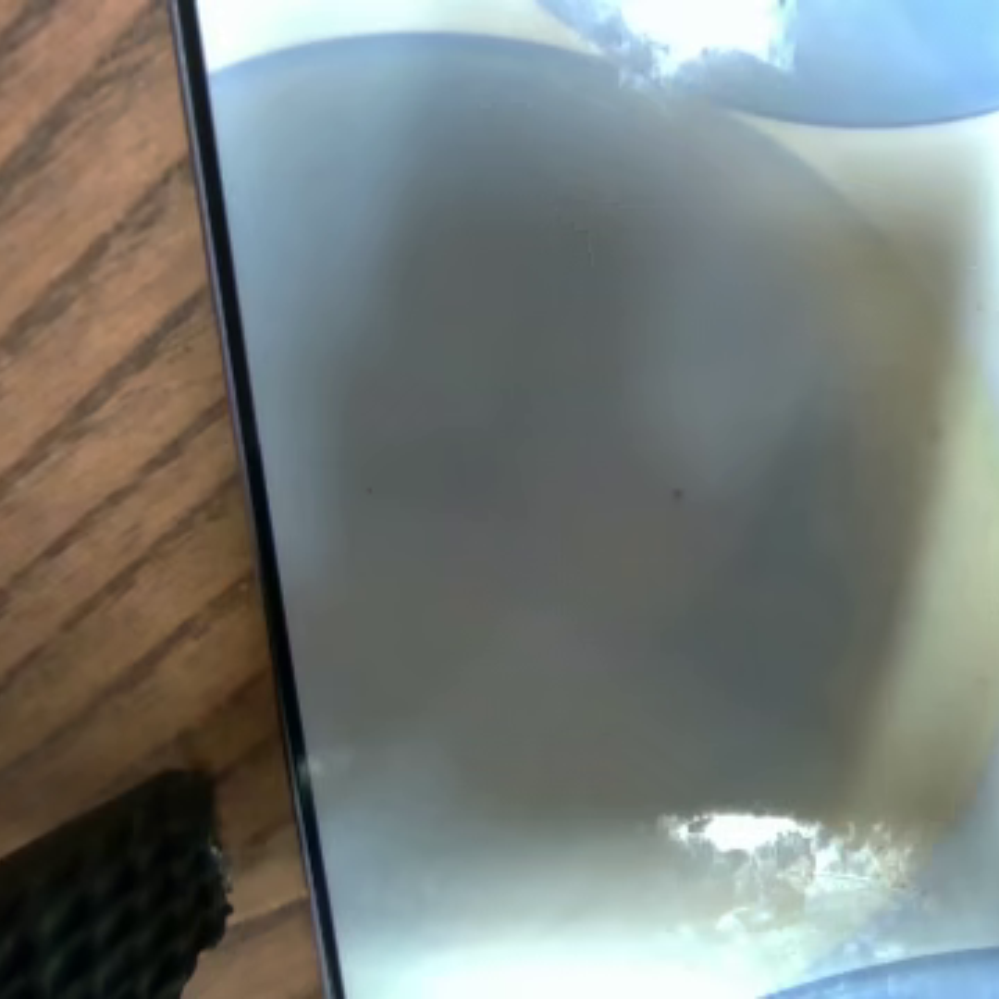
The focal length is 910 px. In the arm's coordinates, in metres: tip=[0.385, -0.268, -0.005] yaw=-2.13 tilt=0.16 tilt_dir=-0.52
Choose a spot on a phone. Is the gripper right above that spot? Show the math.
Phone: pixel (692, 267)
Where the gripper would land: (614, 820)
Offset right in the picture ≈ 0.006 m
Offset up in the picture ≈ 0.056 m
Picture right, in the arm's axes = (cos(yaw), sin(yaw)) = (cos(-2.13), sin(-2.13)) = (-0.531, -0.848)
Picture up, in the arm's axes = (-sin(yaw), cos(yaw)) = (0.848, -0.531)
Move = offset right × picture right + offset up × picture up = 0.006 × (-0.531, -0.848) + 0.056 × (0.848, -0.531) = (0.044, -0.035) m
Goal = tip + move = (0.385, -0.268) + (0.044, -0.035) = (0.429, -0.303) m
Distance to move = √(0.044² + (-0.035)²) = 0.056 m
Lined up (within 0.02 m)? 0.056 ≥ 0.02, so no
